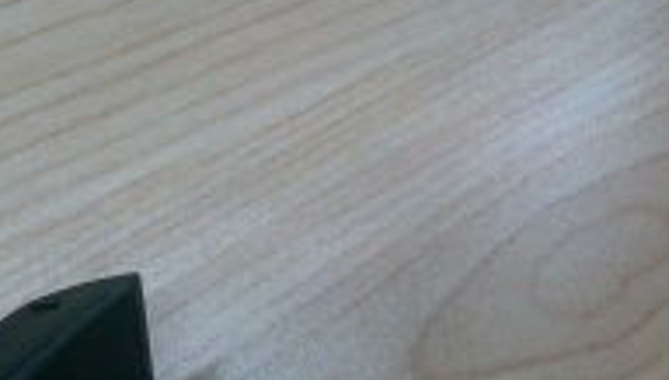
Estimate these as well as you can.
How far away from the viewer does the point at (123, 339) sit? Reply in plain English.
From the look of it, the point at (123, 339) is 8.1 centimeters from the camera.

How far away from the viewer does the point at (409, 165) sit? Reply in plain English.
From the look of it, the point at (409, 165) is 11.6 centimeters from the camera.

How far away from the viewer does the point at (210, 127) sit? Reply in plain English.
From the look of it, the point at (210, 127) is 12.3 centimeters from the camera.

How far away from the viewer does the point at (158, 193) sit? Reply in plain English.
From the look of it, the point at (158, 193) is 11.7 centimeters from the camera.

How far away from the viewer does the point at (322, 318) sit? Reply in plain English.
From the look of it, the point at (322, 318) is 10.4 centimeters from the camera.

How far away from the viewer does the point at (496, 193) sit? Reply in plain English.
From the look of it, the point at (496, 193) is 11.2 centimeters from the camera.

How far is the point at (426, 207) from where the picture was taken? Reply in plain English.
The depth of the point at (426, 207) is 11.2 centimeters.

